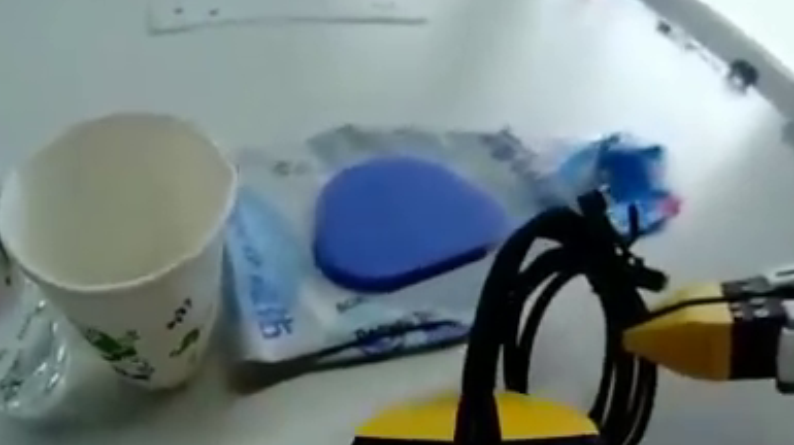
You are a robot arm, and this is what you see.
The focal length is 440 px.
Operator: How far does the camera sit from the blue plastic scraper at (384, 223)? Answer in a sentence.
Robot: That's 0.216 metres.
